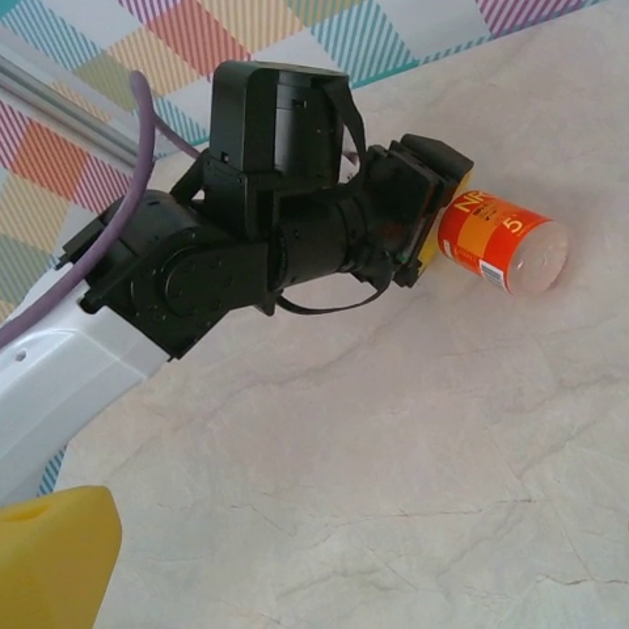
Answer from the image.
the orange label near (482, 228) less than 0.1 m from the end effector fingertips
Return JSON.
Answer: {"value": false}
